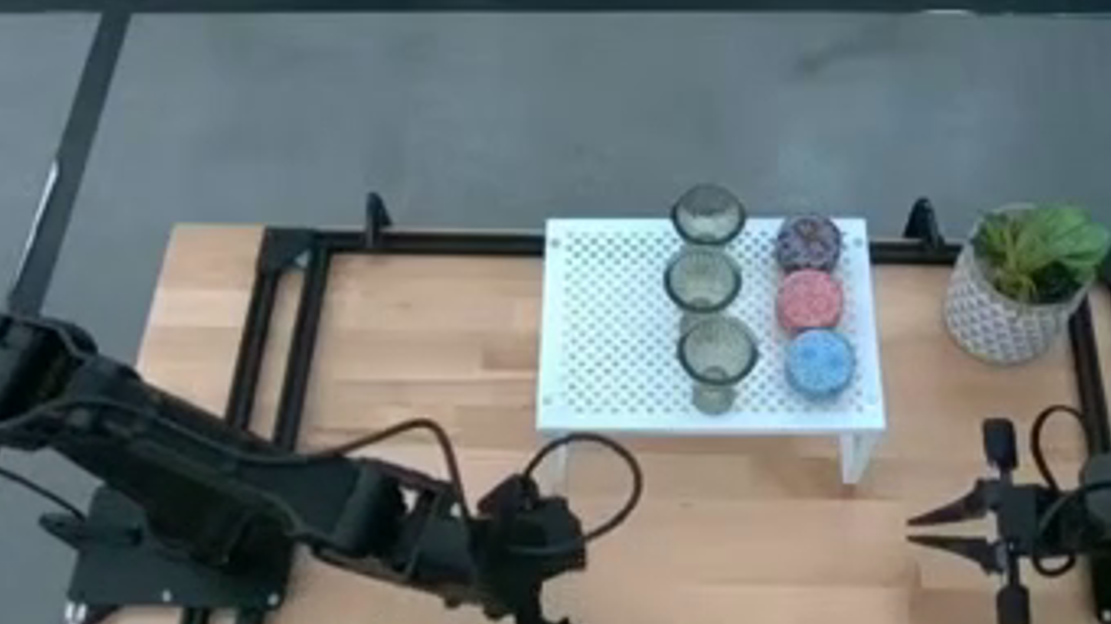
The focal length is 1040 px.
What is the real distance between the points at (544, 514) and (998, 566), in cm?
40.4
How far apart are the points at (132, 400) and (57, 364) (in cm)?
8.6
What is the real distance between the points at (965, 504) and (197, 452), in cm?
63.0
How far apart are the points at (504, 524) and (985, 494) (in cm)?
44.0
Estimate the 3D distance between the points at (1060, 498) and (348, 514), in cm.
58.4
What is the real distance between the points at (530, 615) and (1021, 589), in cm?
41.7
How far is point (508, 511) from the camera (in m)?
0.89
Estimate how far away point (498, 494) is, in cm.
90.6
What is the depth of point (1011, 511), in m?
0.86
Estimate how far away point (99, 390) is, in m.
0.67
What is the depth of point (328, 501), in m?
0.73
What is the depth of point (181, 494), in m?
0.88
